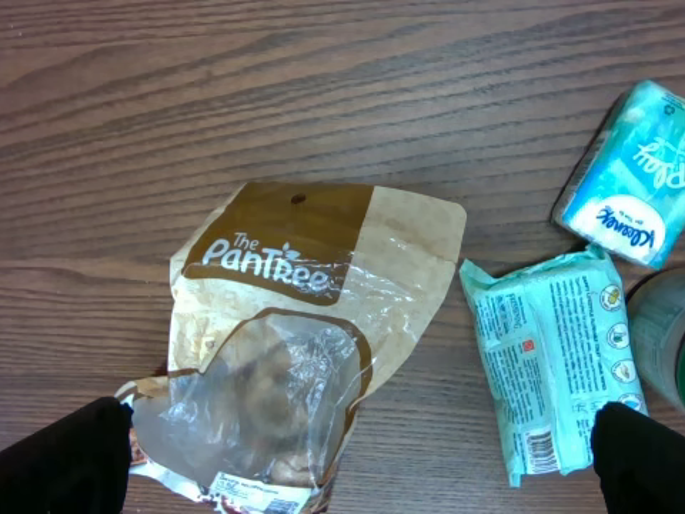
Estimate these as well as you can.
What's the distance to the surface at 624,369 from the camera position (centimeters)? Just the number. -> 21
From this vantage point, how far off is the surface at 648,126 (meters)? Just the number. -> 0.20
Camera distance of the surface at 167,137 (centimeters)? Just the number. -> 27
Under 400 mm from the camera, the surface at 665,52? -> Yes
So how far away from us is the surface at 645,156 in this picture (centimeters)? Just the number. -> 20
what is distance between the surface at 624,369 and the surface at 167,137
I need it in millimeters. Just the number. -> 270
